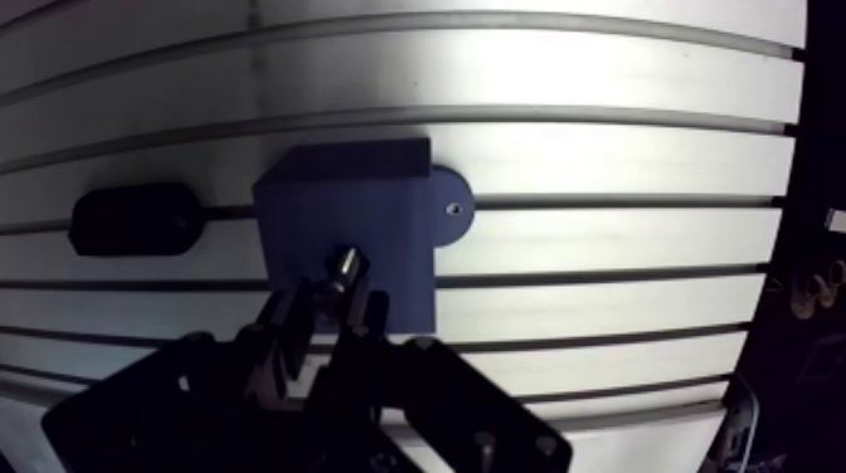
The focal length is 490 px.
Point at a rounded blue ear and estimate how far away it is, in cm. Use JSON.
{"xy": [453, 204], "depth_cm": 25.7}
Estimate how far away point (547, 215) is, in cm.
26.8
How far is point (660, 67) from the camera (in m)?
0.23
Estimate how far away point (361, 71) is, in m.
0.23
